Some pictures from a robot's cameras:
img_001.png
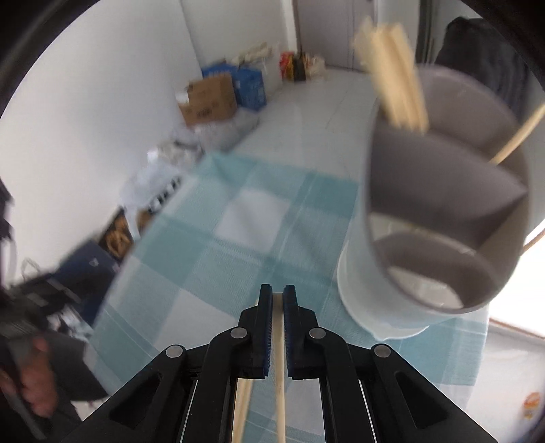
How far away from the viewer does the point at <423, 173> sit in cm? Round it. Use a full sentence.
The point at <423, 173> has a depth from the camera of 10 cm.
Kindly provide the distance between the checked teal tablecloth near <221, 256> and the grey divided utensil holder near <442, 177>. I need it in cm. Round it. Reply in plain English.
Straight-line distance, the checked teal tablecloth near <221, 256> to the grey divided utensil holder near <442, 177>: 22 cm.
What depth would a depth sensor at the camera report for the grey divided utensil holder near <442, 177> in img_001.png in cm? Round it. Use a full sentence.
The z-distance from the camera to the grey divided utensil holder near <442, 177> in img_001.png is 9 cm.
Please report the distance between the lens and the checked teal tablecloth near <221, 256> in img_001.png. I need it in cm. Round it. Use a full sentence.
Along the camera's viewing axis, the checked teal tablecloth near <221, 256> in img_001.png is 23 cm out.
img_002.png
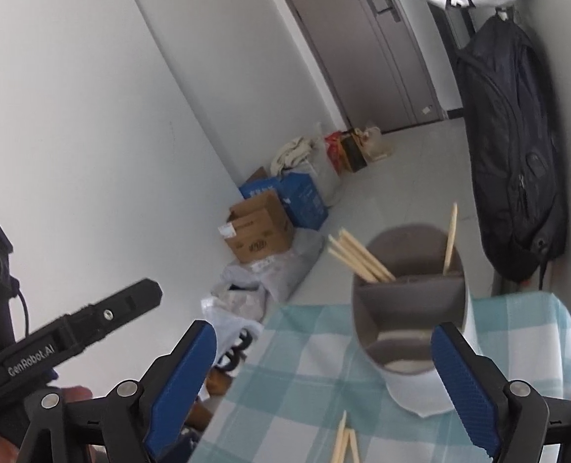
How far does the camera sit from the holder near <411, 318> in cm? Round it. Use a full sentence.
The holder near <411, 318> sits 27 cm from the camera.
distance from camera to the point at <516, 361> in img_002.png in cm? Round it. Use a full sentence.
Along the camera's viewing axis, the point at <516, 361> in img_002.png is 24 cm out.
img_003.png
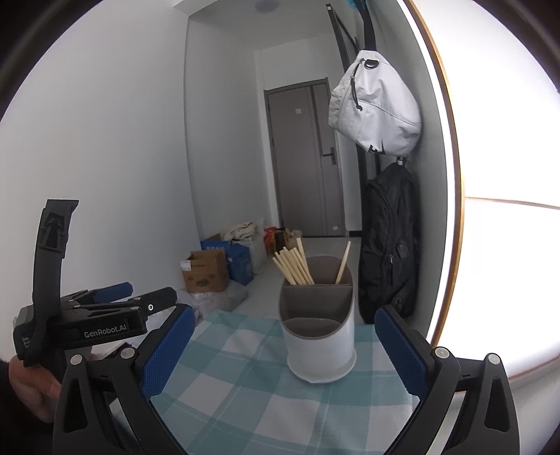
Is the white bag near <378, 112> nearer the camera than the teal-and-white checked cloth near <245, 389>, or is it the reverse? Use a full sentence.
Of the white bag near <378, 112> and the teal-and-white checked cloth near <245, 389>, the one in front from the camera's view is the teal-and-white checked cloth.
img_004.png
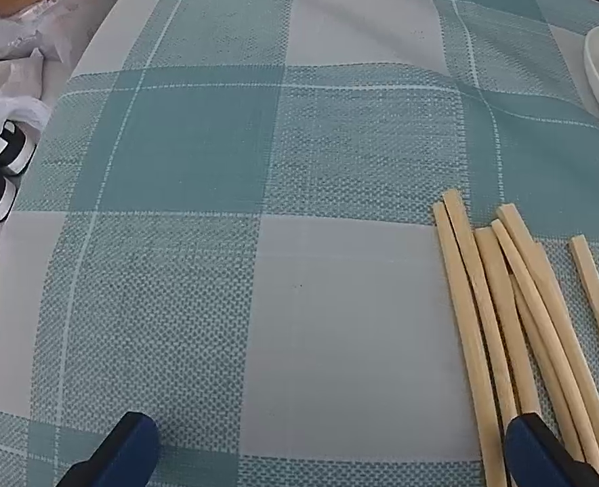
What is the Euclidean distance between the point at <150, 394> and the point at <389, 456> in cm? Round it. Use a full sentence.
A straight line from the point at <150, 394> to the point at <389, 456> would be 7 cm long.
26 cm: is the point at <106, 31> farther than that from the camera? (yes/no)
No
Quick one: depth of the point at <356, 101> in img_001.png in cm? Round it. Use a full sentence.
The distance from the camera to the point at <356, 101> in img_001.png is 120 cm.
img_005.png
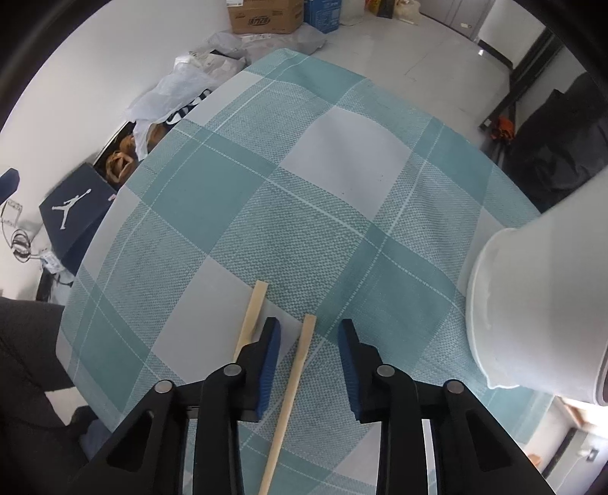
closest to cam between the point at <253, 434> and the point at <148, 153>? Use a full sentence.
Comparing the point at <253, 434> with the point at <148, 153>, the nearer to the camera is the point at <253, 434>.
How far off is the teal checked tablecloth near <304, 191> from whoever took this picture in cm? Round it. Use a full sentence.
The estimated depth of the teal checked tablecloth near <304, 191> from the camera is 14 cm.
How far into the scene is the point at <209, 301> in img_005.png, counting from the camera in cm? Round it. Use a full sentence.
From the look of it, the point at <209, 301> in img_005.png is 13 cm from the camera.
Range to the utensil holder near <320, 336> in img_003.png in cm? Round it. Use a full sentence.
The camera depth at the utensil holder near <320, 336> in img_003.png is 28 cm.
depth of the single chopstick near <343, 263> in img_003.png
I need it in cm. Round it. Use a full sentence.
The single chopstick near <343, 263> in img_003.png appears at a camera distance of 31 cm.
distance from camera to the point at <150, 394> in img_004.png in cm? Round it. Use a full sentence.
From the lens, the point at <150, 394> in img_004.png is about 11 cm away.
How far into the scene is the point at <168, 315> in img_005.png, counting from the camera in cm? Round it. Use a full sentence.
The camera depth at the point at <168, 315> in img_005.png is 12 cm.
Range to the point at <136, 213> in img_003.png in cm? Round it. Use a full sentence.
The distance between the lens and the point at <136, 213> in img_003.png is 99 cm.
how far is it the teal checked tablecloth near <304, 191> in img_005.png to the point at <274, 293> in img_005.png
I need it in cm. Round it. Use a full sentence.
The real-world distance between the teal checked tablecloth near <304, 191> in img_005.png and the point at <274, 293> in img_005.png is approximately 6 cm.
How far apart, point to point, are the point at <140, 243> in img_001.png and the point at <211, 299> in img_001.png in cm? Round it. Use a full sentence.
The point at <211, 299> in img_001.png lies at a distance from the point at <140, 243> in img_001.png of about 14 cm.
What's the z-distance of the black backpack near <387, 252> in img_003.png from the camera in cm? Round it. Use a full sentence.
The z-distance from the camera to the black backpack near <387, 252> in img_003.png is 48 cm.
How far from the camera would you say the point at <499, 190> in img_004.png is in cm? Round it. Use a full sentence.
The camera's distance to the point at <499, 190> in img_004.png comes out to 14 cm.
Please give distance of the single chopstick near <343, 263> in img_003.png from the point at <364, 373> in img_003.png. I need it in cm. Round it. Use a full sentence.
A string stretched from the single chopstick near <343, 263> in img_003.png to the point at <364, 373> in img_003.png would measure 19 cm.
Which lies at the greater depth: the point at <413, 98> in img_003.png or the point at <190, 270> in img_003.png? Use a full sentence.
Looking at the point at <413, 98> in img_003.png and the point at <190, 270> in img_003.png, the one further back is the point at <190, 270> in img_003.png.
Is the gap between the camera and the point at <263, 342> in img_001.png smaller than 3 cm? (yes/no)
No
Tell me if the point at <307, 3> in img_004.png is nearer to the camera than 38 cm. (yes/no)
Yes
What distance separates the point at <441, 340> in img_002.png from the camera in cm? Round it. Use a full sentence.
From the look of it, the point at <441, 340> in img_002.png is 10 cm from the camera.
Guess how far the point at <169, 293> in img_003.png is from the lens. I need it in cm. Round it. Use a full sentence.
The depth of the point at <169, 293> in img_003.png is 18 cm.
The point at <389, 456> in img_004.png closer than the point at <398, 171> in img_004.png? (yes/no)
Yes
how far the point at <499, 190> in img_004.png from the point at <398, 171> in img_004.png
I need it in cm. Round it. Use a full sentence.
The point at <499, 190> in img_004.png and the point at <398, 171> in img_004.png are 4 cm apart.
